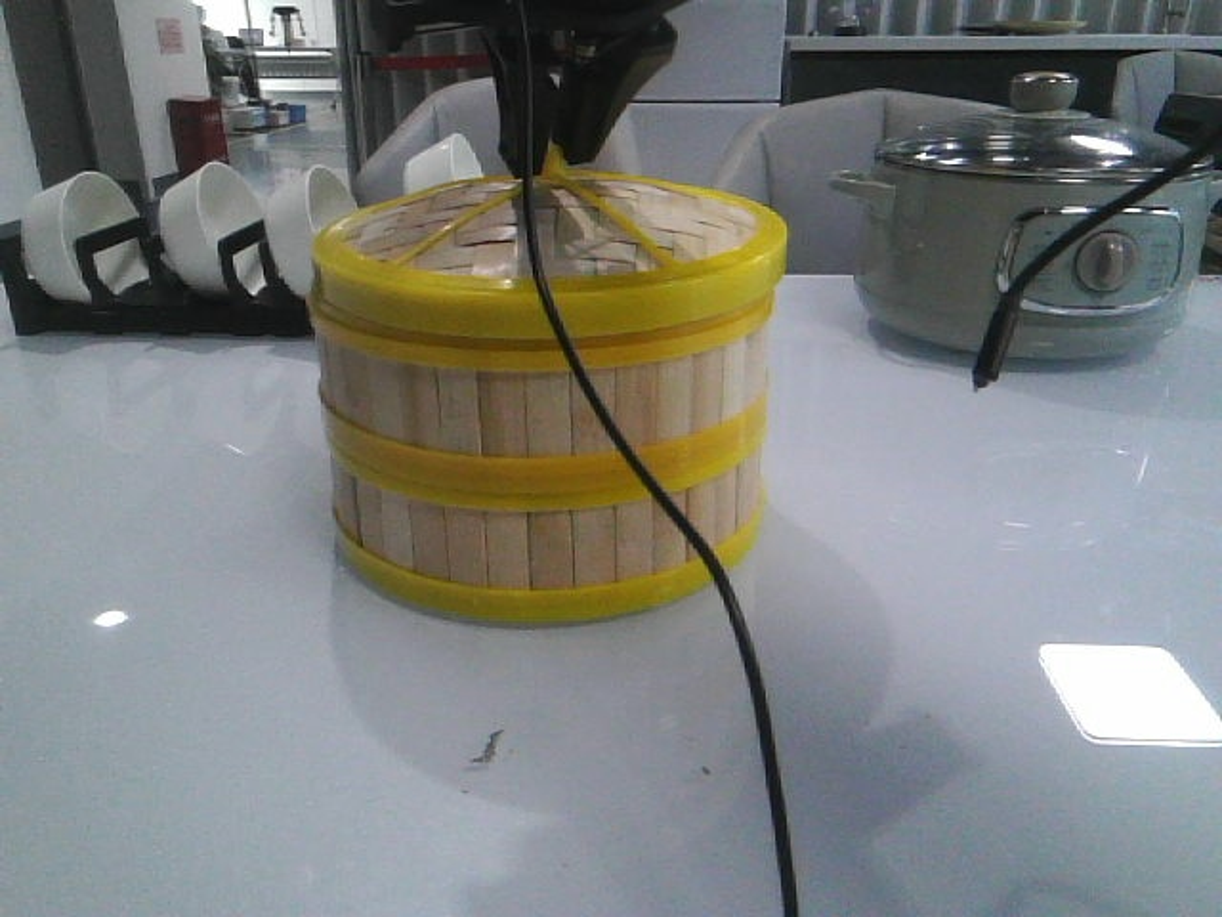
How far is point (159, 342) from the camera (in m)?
0.77
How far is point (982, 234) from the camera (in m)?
0.65
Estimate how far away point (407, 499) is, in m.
0.39
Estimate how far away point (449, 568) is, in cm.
39.7
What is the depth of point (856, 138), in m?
1.10
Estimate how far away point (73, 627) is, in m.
0.40
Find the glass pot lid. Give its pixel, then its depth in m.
(1045, 130), 0.698 m
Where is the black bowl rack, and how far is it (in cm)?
(132, 289), 84.5 cm
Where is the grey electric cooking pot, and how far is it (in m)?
(955, 211), 0.659 m
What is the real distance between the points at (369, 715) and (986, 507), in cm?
33.8
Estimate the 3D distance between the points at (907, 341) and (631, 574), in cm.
42.6
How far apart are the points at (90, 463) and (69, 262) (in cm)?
27.5
